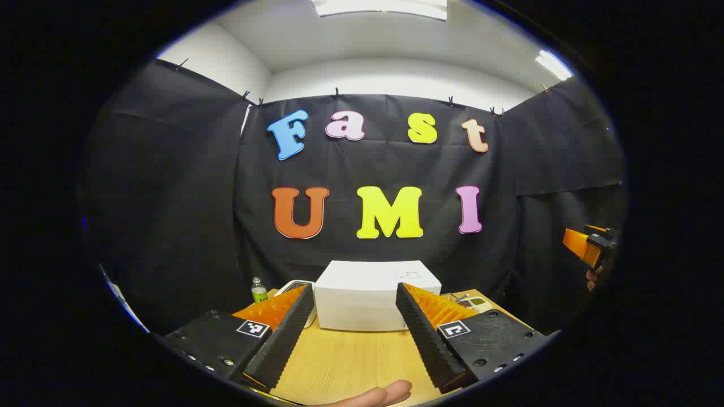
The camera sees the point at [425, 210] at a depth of 90cm.
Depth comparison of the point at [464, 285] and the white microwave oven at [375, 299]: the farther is the point at [464, 285].
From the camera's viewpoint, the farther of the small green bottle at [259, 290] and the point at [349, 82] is the point at [349, 82].
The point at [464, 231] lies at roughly 85cm from the camera.
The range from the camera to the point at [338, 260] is 87cm.
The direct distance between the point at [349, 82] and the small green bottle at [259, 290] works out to 145cm.
